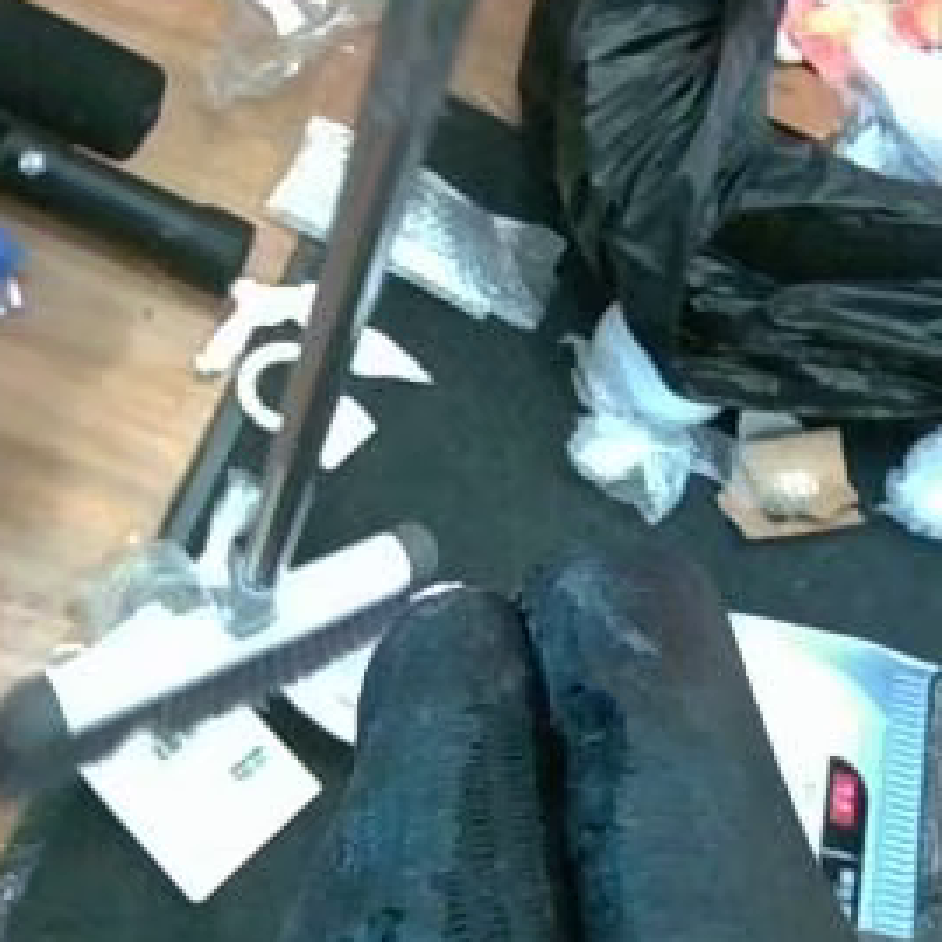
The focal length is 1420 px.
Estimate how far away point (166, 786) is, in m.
0.77
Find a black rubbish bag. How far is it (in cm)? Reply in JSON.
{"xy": [800, 281], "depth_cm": 89.6}
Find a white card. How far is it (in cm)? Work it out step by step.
Location: (201, 796)
Edges: (136, 841), (265, 728)
Size in pixels = √((265 - 136)² + (841 - 728)²) = 171 px
Real size ≈ 9.0 cm
Distance = focal length × real size / size in pixels = 1420 × 9.0 / 171 = 74.7 cm
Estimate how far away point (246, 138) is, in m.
0.96
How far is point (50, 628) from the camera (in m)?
0.80
